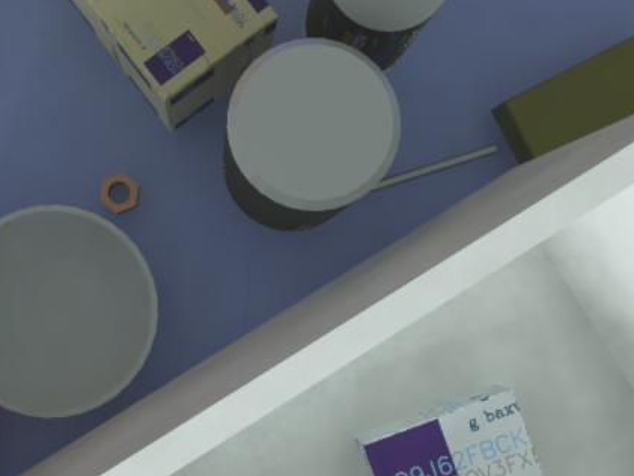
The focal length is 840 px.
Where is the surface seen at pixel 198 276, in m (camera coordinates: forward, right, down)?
(0.453, -0.065, 0.021)

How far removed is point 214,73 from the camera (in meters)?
0.404

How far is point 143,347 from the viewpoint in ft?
1.357

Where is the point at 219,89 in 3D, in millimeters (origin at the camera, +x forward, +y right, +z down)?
(444, -52, -79)

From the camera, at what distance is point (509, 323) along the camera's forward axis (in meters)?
0.470

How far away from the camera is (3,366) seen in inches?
16.52

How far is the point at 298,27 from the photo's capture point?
0.471 m

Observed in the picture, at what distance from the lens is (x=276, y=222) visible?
42.0cm

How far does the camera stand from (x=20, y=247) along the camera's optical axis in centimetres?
42.8

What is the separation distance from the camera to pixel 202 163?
458mm
